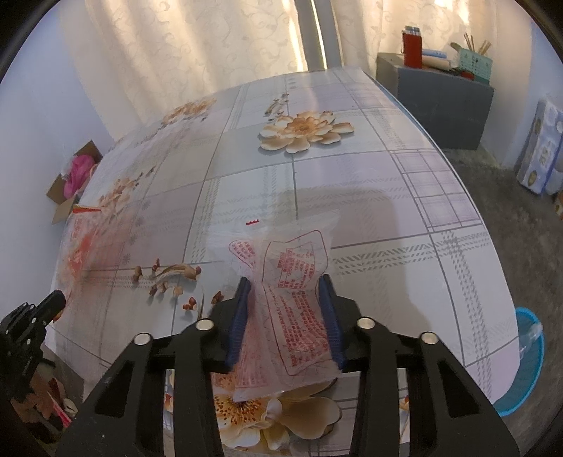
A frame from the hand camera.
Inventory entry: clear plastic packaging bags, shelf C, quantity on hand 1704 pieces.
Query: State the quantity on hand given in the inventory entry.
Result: 1704 pieces
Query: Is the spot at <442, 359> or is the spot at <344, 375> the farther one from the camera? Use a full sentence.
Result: Of the spot at <442, 359> and the spot at <344, 375>, the more distant from the viewpoint is the spot at <344, 375>.
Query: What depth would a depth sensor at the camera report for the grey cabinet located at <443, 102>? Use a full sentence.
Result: From the viewpoint of this photo, the grey cabinet located at <443, 102> is 61.7 cm away.
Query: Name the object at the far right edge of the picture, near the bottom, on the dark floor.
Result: It is a blue, round container, like a basket or bin.
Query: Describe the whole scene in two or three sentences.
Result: A long table with a light floral covering fills most of the view, and a clear plastic bag with red markings lies on it between dark gripper fingers. Pale curtains hang at the back, and a dark grey box-like unit with several items on top stands at the back right. Part of another dark gripper shows at the left edge.
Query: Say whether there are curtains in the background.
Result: Yes, there are.
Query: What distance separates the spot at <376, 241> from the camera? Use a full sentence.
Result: In camera coordinates, the spot at <376, 241> has a depth of 14.2 cm.
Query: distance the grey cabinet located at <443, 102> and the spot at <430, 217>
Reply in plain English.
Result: Straight-line distance, the grey cabinet located at <443, 102> to the spot at <430, 217>: 90.1 cm.
